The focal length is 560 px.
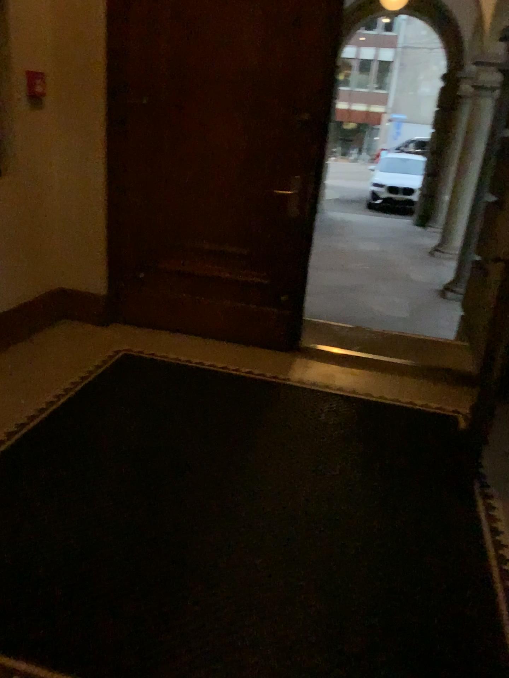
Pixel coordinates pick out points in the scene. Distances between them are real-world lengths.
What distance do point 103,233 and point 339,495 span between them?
235 cm

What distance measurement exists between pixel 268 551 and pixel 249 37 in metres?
2.73

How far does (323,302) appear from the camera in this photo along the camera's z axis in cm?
468

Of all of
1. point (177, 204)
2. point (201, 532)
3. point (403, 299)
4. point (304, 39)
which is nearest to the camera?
point (201, 532)

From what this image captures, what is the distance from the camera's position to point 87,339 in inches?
141

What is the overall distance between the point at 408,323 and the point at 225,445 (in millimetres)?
2357

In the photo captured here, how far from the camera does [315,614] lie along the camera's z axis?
5.75 feet

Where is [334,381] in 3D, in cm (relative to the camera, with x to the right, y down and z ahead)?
(48, 30, 336)

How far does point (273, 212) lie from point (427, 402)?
146cm

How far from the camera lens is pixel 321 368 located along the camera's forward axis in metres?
3.51

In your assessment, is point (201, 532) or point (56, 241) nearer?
point (201, 532)

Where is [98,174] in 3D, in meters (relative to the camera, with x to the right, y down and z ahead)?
(-1.00, -1.01, 3.60)

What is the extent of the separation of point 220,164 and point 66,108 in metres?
1.01

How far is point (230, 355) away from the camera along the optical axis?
3586 mm

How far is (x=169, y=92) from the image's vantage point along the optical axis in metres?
3.37

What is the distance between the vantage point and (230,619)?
5.58 ft

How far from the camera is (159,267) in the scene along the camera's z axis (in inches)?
148

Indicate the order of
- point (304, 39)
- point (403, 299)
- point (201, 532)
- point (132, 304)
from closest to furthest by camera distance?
point (201, 532) → point (304, 39) → point (132, 304) → point (403, 299)

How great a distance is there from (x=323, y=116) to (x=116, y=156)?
1328 millimetres

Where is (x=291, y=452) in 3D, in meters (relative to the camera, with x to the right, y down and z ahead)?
(0.18, 0.57, 2.61)

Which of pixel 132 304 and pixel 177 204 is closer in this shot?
pixel 177 204

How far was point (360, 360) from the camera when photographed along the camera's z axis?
3631mm

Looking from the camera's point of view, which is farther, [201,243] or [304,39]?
[201,243]
